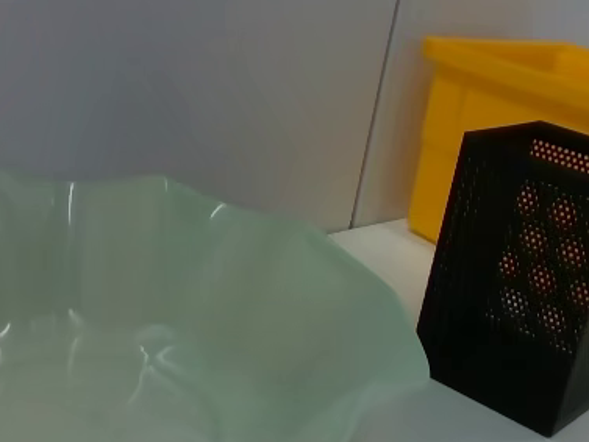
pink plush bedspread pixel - No pink plush bedspread in this image.
distance from the point at (247, 245) to the pen holder at (549, 277) - 12.7 cm.
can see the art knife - False.
